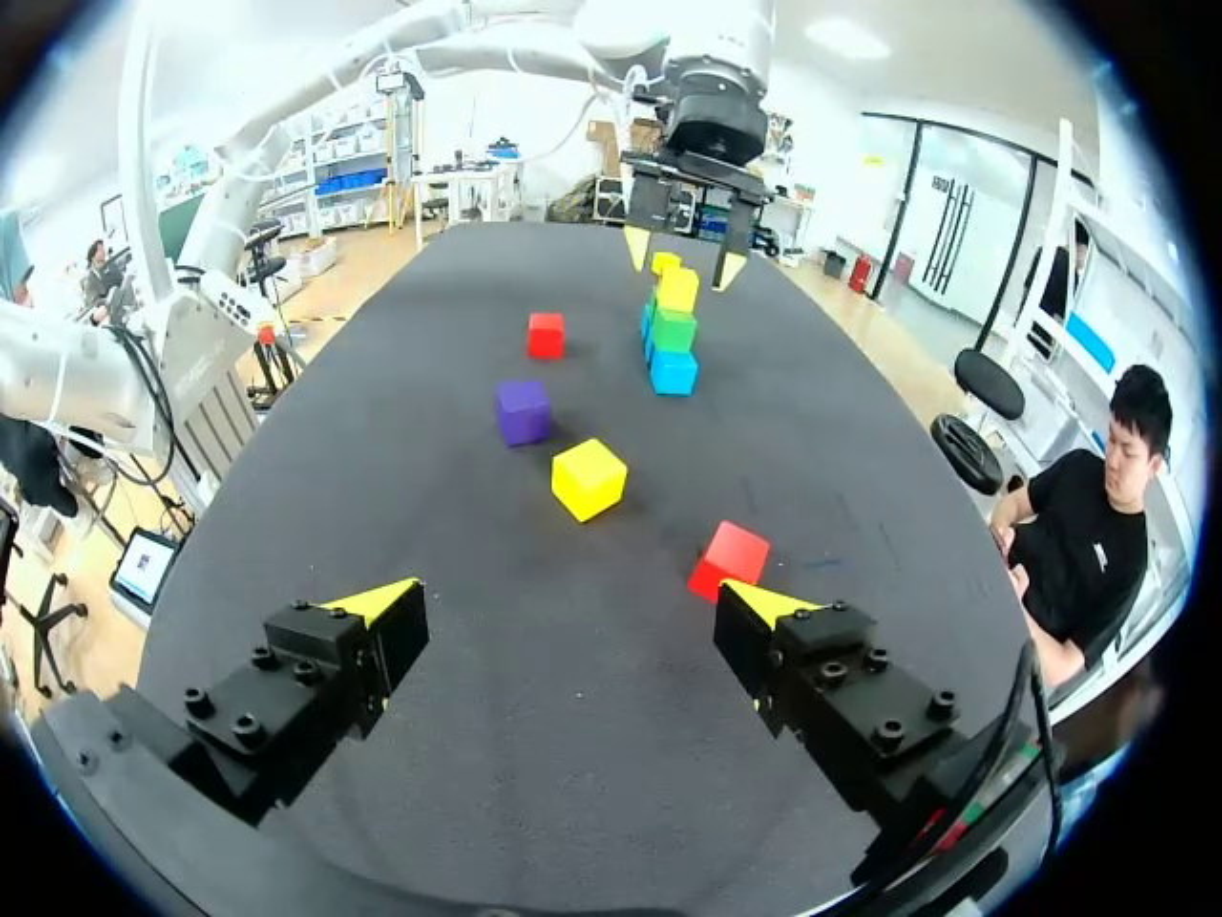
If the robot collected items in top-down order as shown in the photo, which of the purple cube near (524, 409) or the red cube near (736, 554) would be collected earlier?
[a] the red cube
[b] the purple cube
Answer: b
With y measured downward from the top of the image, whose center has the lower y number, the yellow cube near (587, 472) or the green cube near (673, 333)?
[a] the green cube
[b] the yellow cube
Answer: a
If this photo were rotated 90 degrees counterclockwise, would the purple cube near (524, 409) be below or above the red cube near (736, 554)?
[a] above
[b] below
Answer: b
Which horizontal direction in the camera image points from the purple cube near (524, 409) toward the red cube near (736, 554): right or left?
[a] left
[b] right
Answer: b
